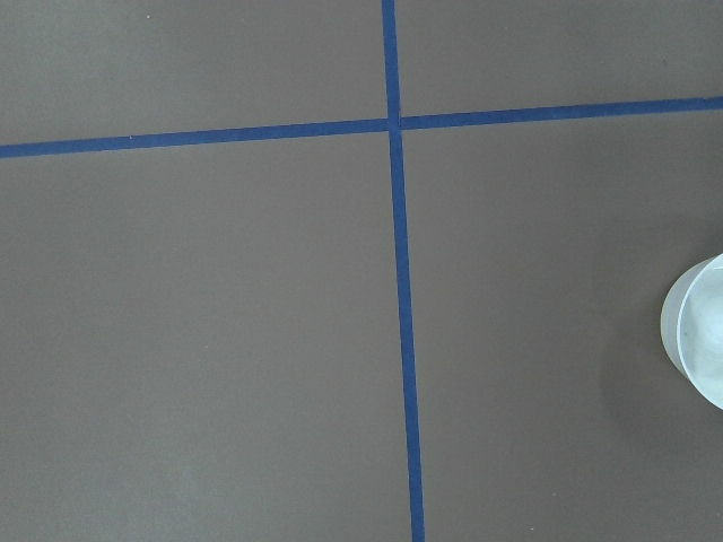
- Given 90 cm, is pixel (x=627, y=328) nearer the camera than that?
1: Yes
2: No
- 1
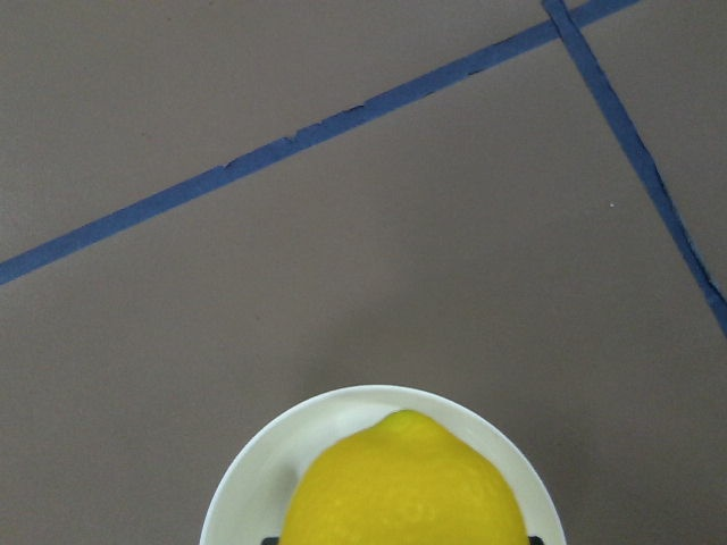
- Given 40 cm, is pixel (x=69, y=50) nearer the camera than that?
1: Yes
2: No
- 1
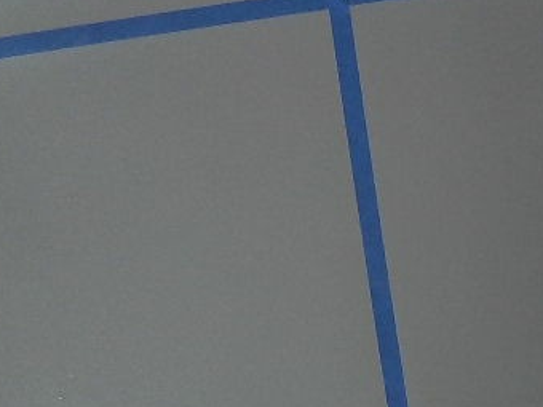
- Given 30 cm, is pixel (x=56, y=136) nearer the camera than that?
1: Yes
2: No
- 2
